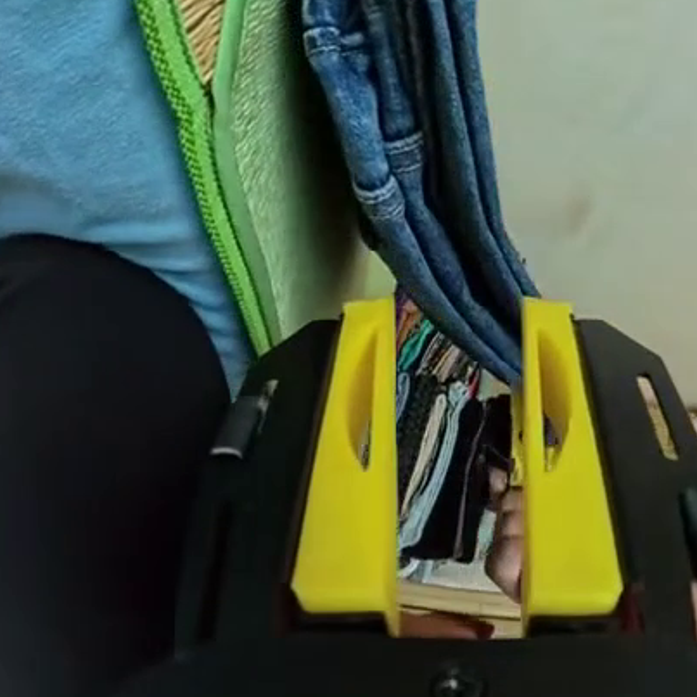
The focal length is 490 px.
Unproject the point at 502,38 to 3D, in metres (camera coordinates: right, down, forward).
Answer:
(0.450, -0.993, 1.304)

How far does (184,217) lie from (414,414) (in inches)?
55.77

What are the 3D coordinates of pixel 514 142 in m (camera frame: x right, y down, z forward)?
(0.591, -0.764, 1.619)

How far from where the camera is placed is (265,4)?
23.3cm

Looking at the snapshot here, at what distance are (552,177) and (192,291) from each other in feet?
5.715

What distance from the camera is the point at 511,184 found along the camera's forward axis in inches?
69.58

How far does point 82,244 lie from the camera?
11.16 inches

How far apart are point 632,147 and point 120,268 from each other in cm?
176.4

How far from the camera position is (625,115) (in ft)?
4.447

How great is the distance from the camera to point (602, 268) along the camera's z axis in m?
1.997

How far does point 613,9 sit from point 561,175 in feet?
2.256

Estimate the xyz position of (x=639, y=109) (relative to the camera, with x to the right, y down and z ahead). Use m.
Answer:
(0.956, -0.821, 1.321)

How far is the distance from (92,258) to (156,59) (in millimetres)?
143

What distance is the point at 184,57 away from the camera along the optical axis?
0.196 meters

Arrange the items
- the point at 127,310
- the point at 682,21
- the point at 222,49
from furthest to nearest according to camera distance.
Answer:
the point at 682,21 → the point at 127,310 → the point at 222,49

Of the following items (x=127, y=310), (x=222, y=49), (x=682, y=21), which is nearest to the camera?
(x=222, y=49)

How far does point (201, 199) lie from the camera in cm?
25.6

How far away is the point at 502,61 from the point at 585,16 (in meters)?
0.315

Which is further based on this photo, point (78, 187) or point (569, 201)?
point (569, 201)

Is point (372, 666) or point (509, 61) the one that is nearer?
point (372, 666)

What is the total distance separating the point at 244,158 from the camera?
0.861 feet

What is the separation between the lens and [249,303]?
1.046ft

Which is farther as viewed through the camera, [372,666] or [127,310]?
[127,310]
